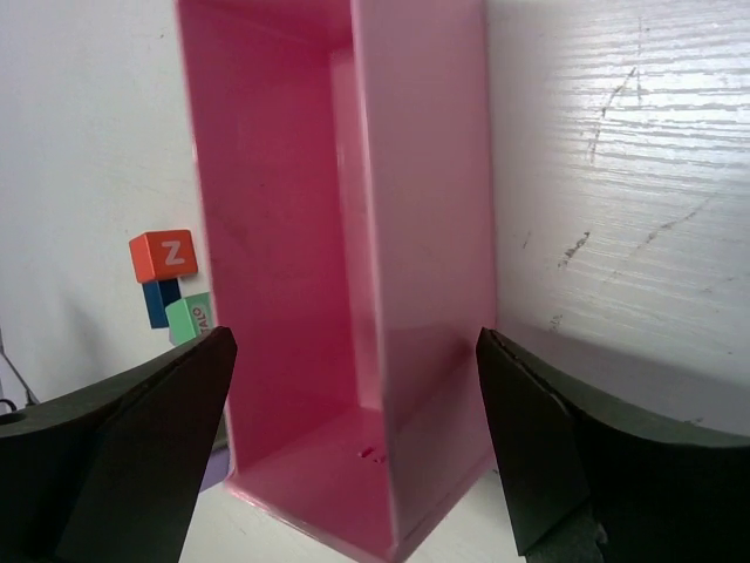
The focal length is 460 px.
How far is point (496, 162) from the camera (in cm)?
16.0
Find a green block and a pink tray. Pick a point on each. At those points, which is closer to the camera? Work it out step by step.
Green block: pixel (189, 316), depth ≈ 26.6 cm
Pink tray: pixel (342, 120), depth ≈ 18.9 cm
Depths: 18.9 < 26.6
Closer to the camera: pink tray
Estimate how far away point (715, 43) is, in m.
0.116
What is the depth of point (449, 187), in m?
0.137
